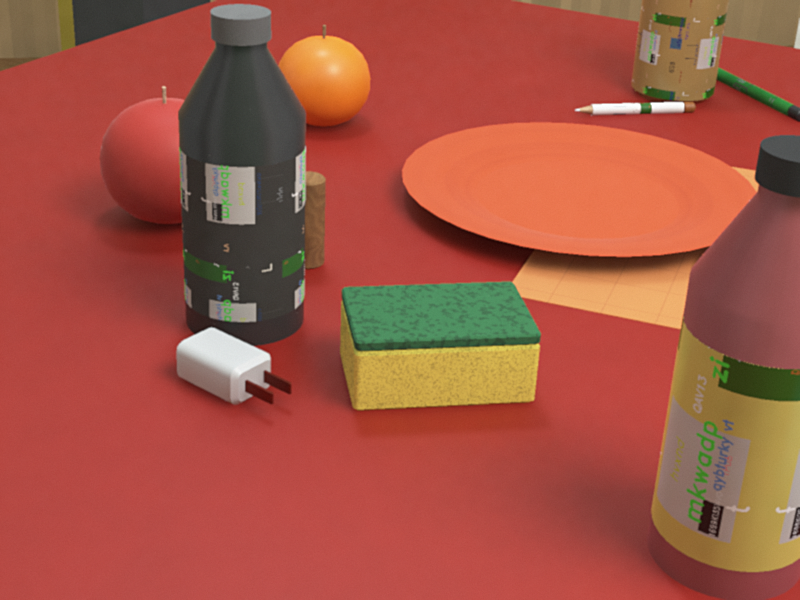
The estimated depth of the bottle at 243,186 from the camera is 25.2in.
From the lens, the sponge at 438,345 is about 24.3in away.
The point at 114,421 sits 24.1in from the camera.
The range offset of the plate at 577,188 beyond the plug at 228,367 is 10.7in.
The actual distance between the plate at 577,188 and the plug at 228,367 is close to 14.2in.
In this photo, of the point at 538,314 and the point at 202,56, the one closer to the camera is the point at 538,314.
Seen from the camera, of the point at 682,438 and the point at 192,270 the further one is the point at 192,270.
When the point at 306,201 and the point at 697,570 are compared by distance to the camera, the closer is the point at 697,570.
